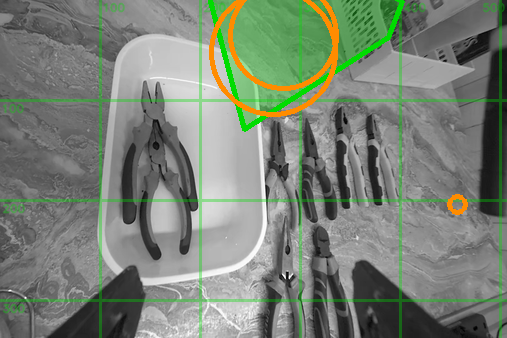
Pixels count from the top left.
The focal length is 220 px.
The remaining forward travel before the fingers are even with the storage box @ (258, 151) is 17.3 cm.
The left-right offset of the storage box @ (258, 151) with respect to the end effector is 1.3 cm right.
